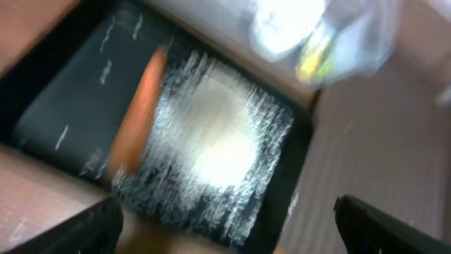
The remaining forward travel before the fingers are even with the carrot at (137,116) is 5.0 inches.
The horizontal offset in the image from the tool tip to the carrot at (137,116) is 3.3 inches to the left.
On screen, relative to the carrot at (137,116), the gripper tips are lower.
